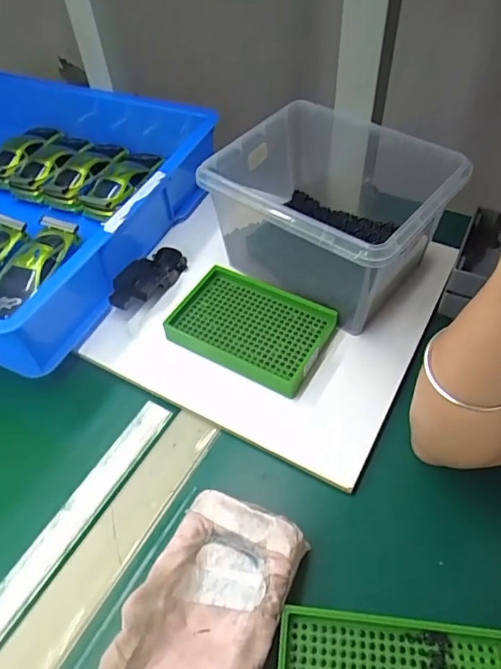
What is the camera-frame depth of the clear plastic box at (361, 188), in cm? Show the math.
Edge pixels: (219, 150), (419, 262)
Physical span parallel to the image plane ≈ 22.1 cm
Span in pixels = √((419 − 219)² + (262 − 150)²) = 229 px
Focal length ≈ 480 px
Distance from the camera = focal length × physical span / span in pixels = 480 × 22.1 / 229 = 46.3 cm
